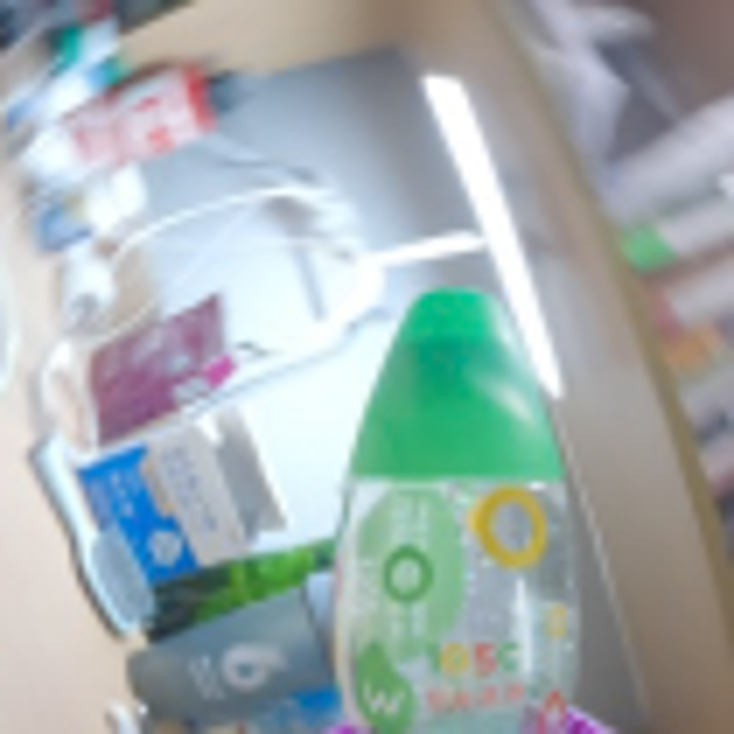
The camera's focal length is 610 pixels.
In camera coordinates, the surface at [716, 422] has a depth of 0.426 metres.
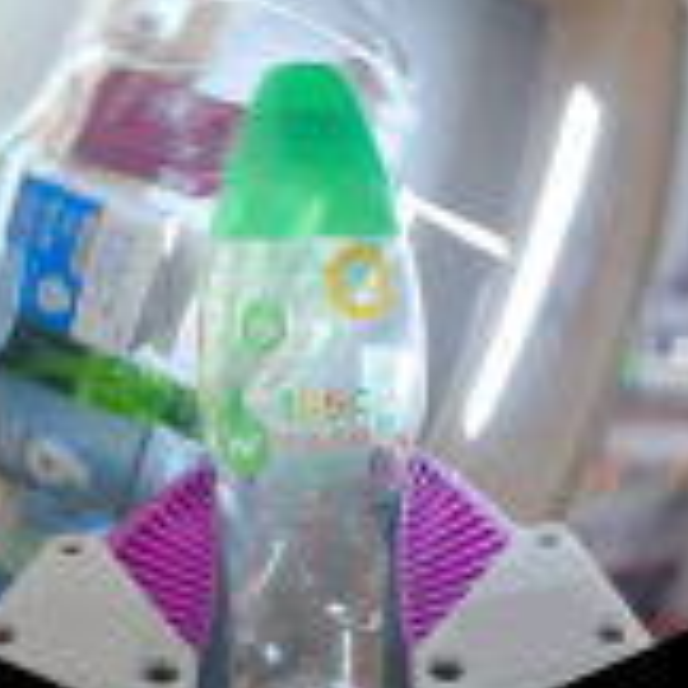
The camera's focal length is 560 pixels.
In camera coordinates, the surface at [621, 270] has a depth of 0.381 metres.
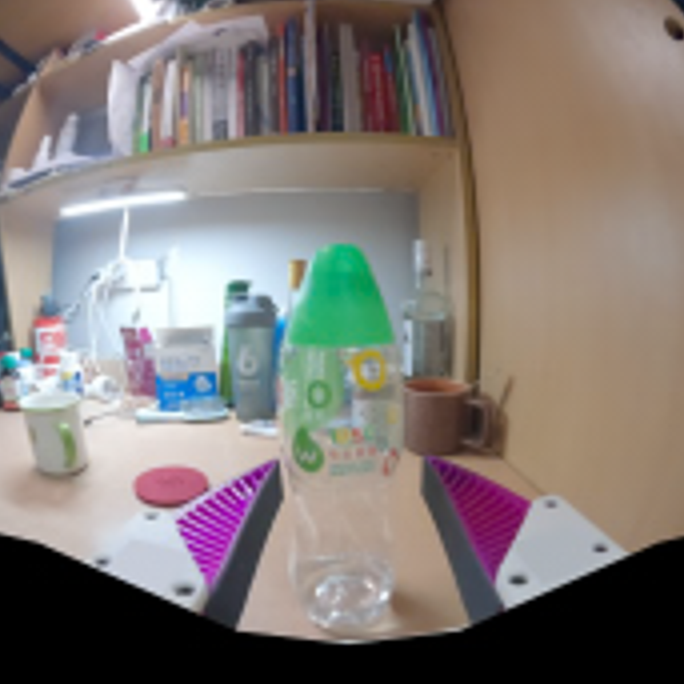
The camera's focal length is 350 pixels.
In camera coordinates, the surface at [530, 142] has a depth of 0.309 metres.
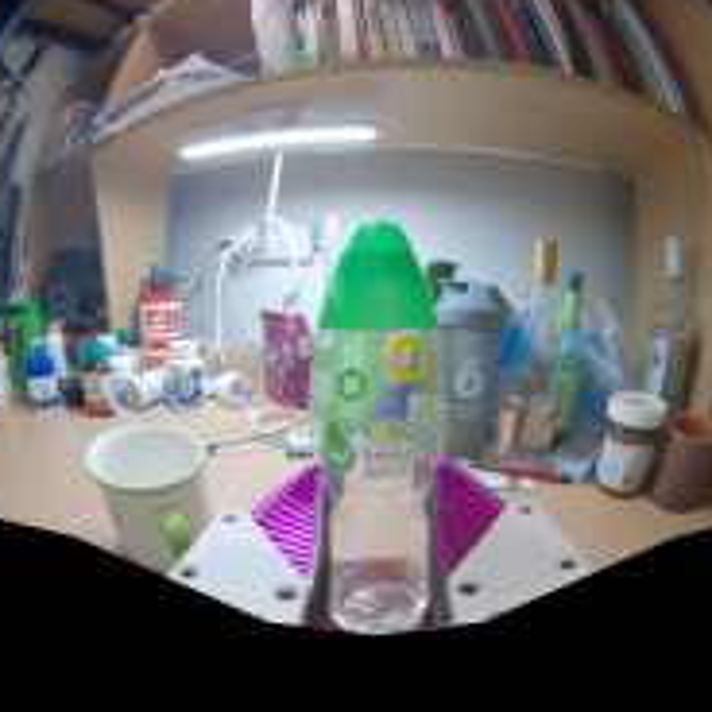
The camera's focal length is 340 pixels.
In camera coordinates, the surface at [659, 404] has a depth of 0.259 metres.
